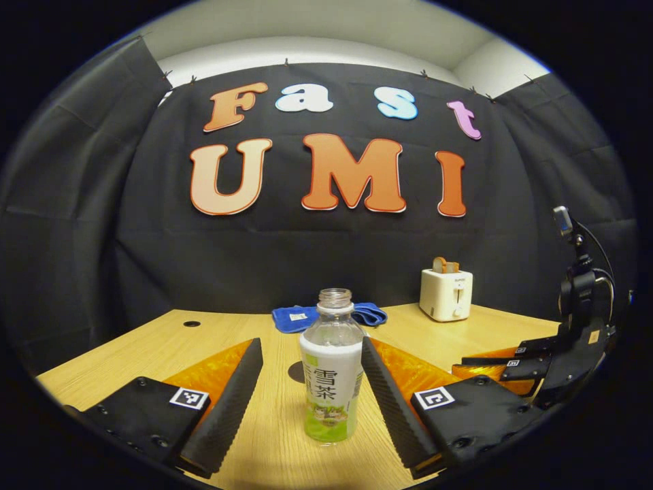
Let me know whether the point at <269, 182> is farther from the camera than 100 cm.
no
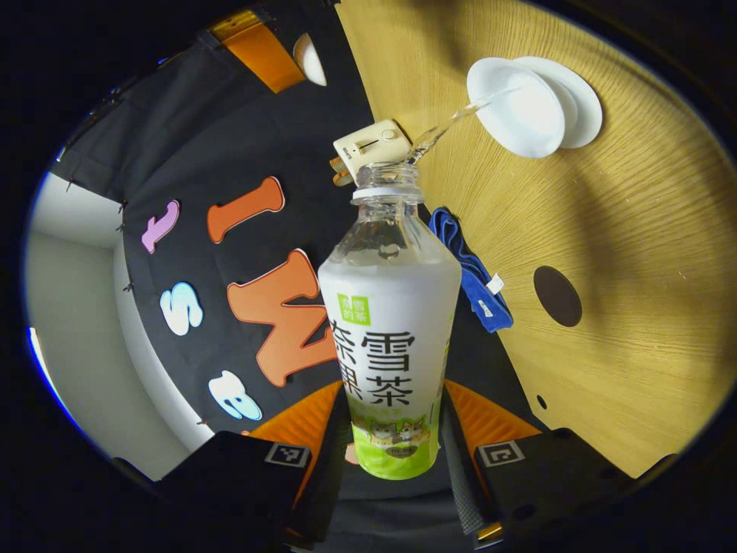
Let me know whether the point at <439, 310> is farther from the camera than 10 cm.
no
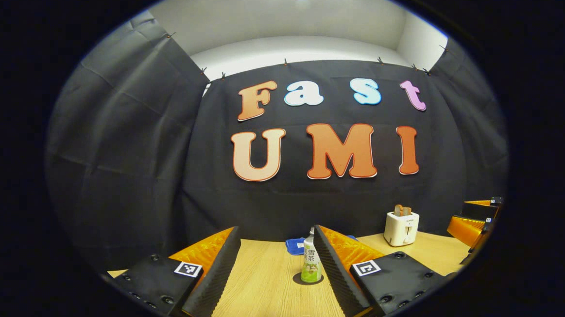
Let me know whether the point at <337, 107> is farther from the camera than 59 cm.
yes
